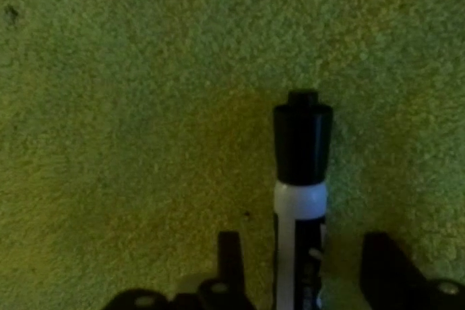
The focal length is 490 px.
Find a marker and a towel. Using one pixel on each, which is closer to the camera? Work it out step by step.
Marker: at (302, 116), depth ≈ 14.7 cm
Towel: at (84, 71), depth ≈ 17.8 cm
Comparison: 14.7 < 17.8
Closer to the camera: marker
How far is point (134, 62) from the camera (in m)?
0.17
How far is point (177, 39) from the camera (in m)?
0.16
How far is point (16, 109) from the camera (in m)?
0.19
